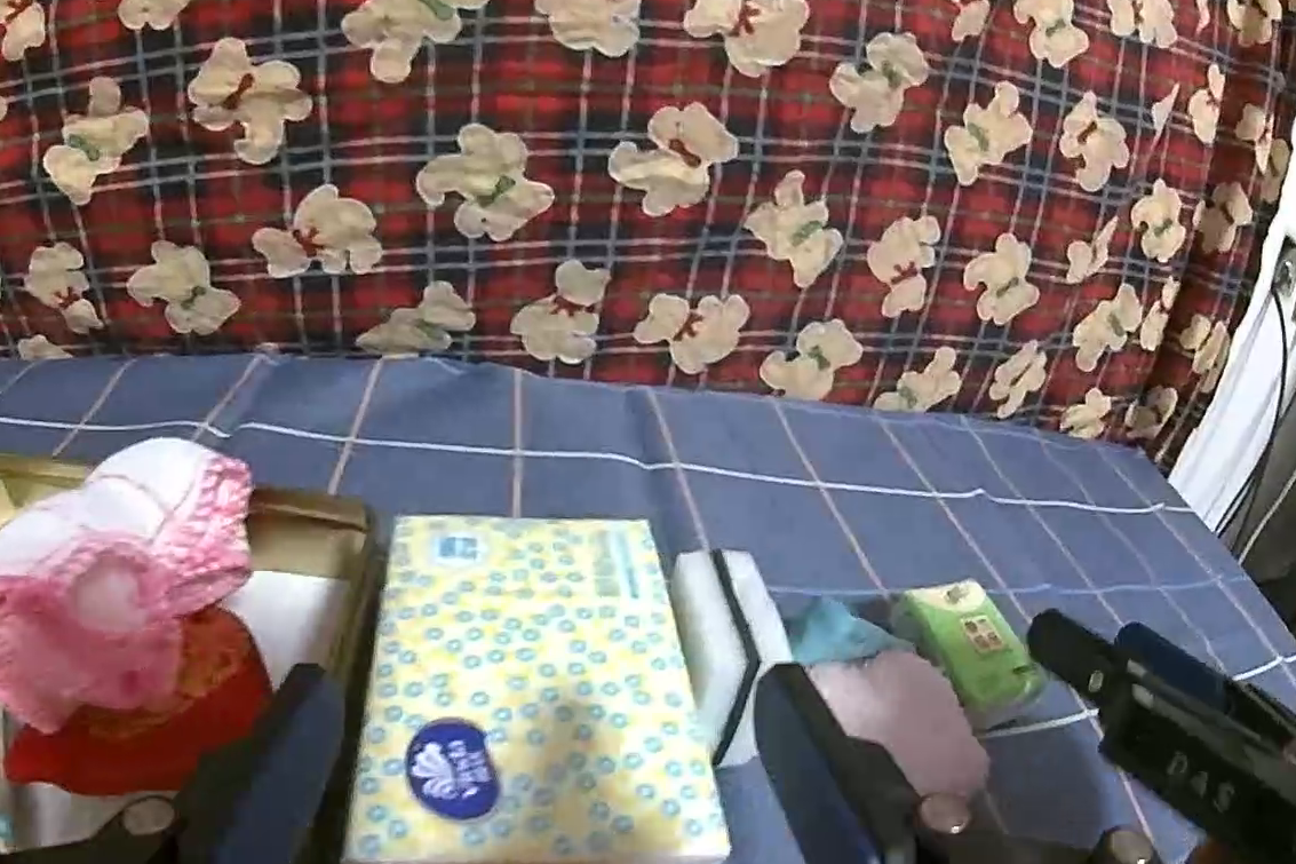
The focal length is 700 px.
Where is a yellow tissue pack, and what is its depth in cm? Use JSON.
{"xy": [537, 684], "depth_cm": 18.2}
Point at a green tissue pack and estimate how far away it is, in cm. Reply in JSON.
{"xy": [965, 650], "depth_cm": 24.7}
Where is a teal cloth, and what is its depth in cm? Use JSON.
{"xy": [834, 633], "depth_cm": 23.4}
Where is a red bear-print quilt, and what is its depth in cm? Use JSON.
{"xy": [565, 55], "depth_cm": 32.4}
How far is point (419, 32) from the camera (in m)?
0.305
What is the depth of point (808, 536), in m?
0.345
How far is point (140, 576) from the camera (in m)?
0.148
